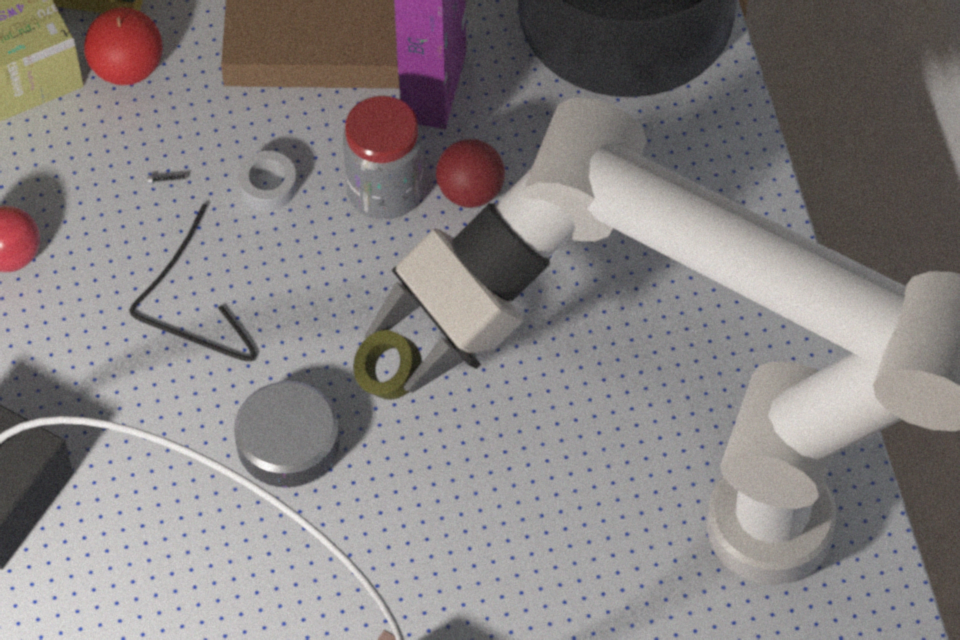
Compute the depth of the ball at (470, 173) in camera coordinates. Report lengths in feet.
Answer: 8.8
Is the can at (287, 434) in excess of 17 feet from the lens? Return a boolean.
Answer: False
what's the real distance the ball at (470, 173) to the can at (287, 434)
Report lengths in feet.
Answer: 0.9
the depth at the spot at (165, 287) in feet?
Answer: 8.8
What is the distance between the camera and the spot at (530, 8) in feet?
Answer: 9.0
